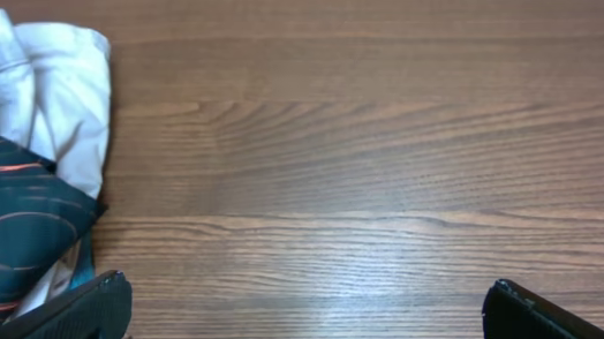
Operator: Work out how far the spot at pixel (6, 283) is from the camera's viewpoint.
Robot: About 0.224 m.
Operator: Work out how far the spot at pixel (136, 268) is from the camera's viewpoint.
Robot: About 0.320 m.
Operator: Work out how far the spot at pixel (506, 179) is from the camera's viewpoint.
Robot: About 0.359 m.
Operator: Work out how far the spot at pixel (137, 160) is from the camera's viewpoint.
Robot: About 0.361 m.
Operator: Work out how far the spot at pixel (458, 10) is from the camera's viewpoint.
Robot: About 0.450 m.
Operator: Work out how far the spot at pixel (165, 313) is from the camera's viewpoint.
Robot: About 0.306 m.
